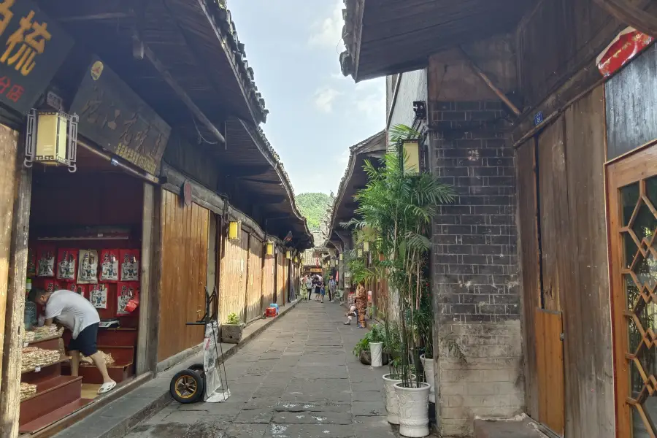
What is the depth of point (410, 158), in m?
5.809
